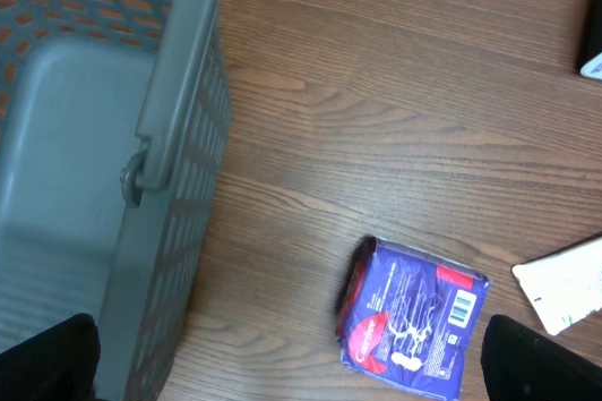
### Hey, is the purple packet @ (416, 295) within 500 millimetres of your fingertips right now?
yes

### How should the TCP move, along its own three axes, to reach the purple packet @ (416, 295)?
126 millimetres right, 157 millimetres down and 204 millimetres forward

